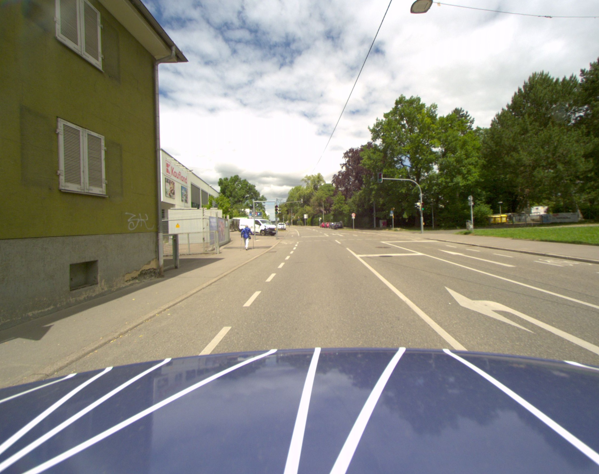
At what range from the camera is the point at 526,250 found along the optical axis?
35.5ft

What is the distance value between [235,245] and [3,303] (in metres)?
15.0

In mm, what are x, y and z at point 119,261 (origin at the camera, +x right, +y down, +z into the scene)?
(-4174, 551, 6302)

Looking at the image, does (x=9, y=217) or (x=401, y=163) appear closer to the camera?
(x=9, y=217)

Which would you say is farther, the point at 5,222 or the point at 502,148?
the point at 502,148

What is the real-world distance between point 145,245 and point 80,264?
6.05ft

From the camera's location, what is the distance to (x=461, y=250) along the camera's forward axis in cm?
1226

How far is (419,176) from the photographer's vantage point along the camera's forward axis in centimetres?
3554

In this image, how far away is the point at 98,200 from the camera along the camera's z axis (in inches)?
224

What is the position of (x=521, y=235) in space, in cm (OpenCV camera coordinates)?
(1498, -11, 1555)

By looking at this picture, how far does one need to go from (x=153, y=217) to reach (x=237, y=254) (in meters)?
6.75

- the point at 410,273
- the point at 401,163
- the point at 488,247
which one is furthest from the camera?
the point at 401,163

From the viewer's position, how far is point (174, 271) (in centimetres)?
897

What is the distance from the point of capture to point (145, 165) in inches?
282

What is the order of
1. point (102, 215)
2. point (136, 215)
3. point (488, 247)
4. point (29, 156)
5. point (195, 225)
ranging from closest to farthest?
point (29, 156) → point (102, 215) → point (136, 215) → point (488, 247) → point (195, 225)

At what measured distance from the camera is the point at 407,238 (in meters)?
20.4

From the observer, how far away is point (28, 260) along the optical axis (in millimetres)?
4472

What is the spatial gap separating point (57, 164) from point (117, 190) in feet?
4.47

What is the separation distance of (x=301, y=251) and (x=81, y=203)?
10415mm

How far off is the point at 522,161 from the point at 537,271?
74.8 ft

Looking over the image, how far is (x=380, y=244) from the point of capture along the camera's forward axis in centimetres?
1612

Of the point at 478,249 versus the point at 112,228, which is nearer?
the point at 112,228

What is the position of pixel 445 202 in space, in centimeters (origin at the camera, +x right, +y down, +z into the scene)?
(2211, -511, 3541)
